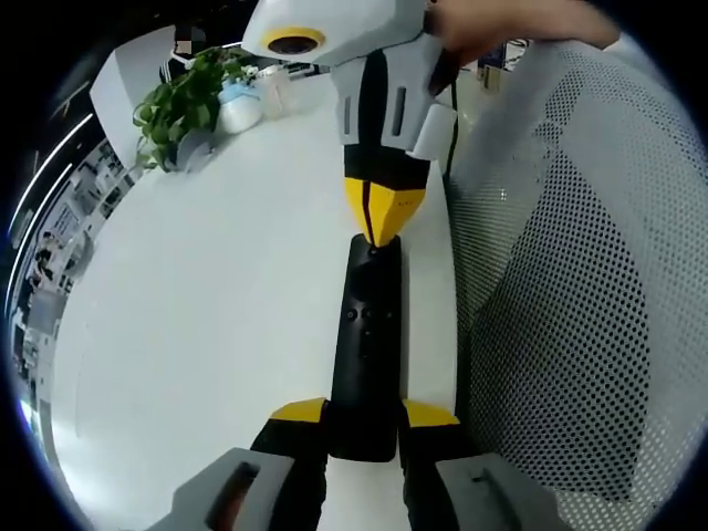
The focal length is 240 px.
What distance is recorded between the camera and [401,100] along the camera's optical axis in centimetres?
8.8

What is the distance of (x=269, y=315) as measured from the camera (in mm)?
162

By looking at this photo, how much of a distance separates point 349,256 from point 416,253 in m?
0.051

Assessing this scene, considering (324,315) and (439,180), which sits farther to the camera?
(439,180)

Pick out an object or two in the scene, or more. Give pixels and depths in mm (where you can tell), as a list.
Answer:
- mesh chair [575, 299]
- remote control [364, 343]: 132 mm
- white table [199, 321]: 166 mm

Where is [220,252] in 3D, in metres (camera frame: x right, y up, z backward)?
(-0.148, 0.030, -0.206)

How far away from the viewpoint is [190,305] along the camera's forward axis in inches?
6.93

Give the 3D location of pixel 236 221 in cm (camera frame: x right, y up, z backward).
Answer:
(-14.5, 6.8, -22.8)

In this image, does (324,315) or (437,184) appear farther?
(437,184)

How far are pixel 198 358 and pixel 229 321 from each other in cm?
4.4

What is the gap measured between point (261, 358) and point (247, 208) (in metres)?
0.180

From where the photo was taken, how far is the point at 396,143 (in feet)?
0.334

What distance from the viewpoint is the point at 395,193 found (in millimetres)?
117

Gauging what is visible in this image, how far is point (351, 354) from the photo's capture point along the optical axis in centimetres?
13.1

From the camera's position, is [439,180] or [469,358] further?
[439,180]

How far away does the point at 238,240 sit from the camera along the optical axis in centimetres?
21.0

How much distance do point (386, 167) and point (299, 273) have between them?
105 mm

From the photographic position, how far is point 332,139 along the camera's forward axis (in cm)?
30.5
